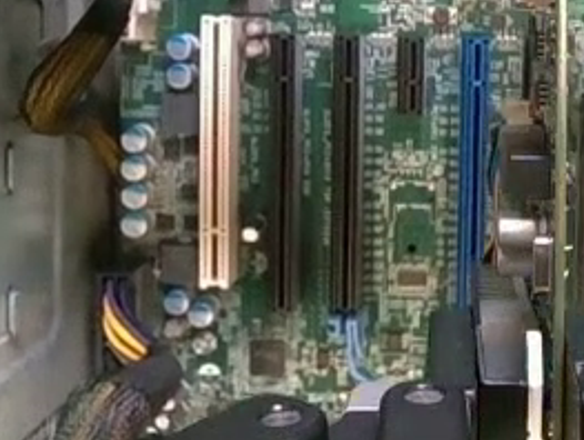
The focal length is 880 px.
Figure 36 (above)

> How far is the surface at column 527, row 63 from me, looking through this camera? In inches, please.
About 10.7 inches from the camera.
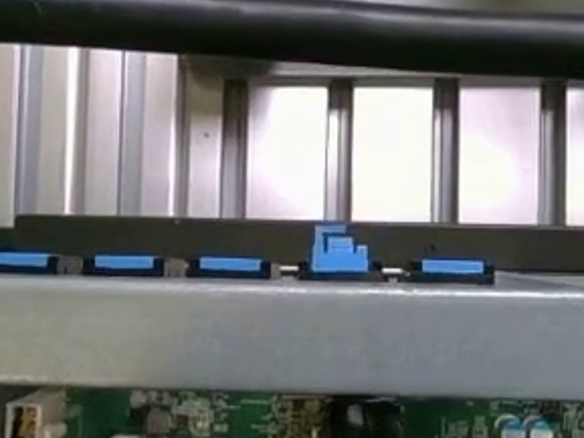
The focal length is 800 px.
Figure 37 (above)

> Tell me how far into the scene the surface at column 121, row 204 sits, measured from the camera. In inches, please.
I'd estimate 11.7 inches.
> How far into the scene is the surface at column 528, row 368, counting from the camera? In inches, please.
4.8 inches from the camera.
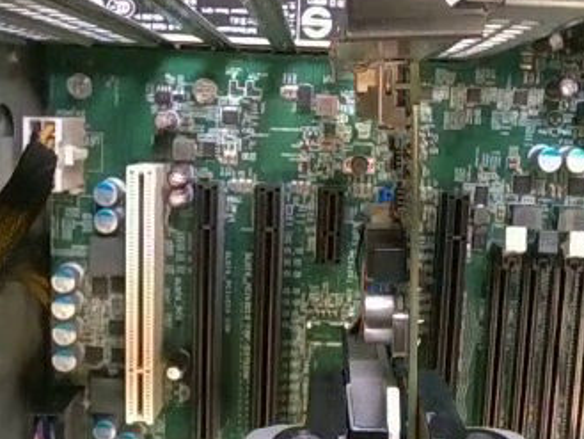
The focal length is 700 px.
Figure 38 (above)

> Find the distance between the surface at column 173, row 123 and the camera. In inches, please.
9.1 inches from the camera.
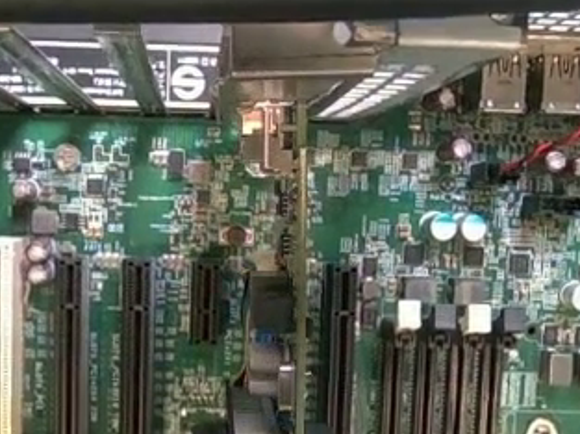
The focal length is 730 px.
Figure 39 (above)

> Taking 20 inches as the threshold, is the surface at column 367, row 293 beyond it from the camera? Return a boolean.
False
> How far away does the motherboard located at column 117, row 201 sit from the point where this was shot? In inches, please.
Around 8.7 inches.
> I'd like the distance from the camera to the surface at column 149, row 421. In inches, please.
About 8.6 inches from the camera.
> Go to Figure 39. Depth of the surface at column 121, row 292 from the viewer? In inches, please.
Depth: 8.6 inches.
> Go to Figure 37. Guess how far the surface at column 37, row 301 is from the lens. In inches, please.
Roughly 4.9 inches.
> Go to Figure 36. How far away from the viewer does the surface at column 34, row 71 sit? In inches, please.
About 9.1 inches.
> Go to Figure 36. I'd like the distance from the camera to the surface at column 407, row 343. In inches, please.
It's roughly 11.6 inches from the lens.
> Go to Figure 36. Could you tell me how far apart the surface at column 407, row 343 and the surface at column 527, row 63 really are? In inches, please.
About 3.9 inches, straight-line.
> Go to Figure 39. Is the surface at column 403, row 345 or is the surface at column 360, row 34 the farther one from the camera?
I'd go with the surface at column 403, row 345.
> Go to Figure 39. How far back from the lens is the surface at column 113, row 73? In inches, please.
6.4 inches, roughly.
